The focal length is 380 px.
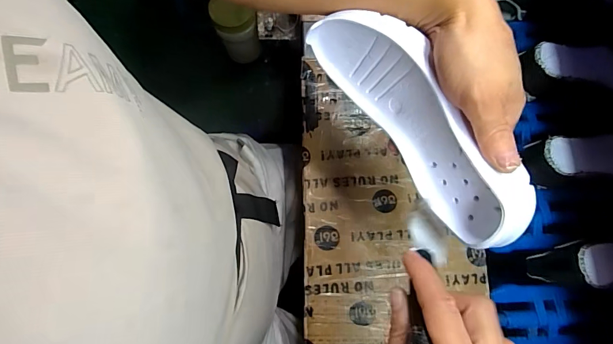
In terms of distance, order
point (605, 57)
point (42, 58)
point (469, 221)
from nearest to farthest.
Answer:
point (42, 58) → point (469, 221) → point (605, 57)

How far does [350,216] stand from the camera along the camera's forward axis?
20.67 inches

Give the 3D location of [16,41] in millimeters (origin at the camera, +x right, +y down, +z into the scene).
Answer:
(-136, -61, 179)

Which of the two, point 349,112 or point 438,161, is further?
point 349,112

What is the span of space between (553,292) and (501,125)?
427mm

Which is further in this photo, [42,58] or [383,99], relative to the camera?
[383,99]

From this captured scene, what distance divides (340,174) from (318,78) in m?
0.15

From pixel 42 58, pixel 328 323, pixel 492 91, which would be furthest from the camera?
pixel 328 323

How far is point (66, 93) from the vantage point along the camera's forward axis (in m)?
0.19

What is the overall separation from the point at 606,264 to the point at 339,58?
1.422ft

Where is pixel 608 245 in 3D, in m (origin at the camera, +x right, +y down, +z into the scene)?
(0.390, 0.095, 0.491)

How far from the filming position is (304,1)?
30.5 cm

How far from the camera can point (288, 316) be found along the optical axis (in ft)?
2.19

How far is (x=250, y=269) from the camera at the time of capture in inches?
16.14

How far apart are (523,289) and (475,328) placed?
386mm

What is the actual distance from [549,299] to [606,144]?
23.6 centimetres

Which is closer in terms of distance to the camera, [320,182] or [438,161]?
[438,161]

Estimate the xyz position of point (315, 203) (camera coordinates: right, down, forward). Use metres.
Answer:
(0.013, 0.042, 0.528)

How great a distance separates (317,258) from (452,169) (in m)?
0.26

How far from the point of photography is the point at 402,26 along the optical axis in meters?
0.29

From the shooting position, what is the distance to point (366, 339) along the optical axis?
0.50 metres

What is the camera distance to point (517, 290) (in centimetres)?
55.8

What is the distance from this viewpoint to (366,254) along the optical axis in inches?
20.38
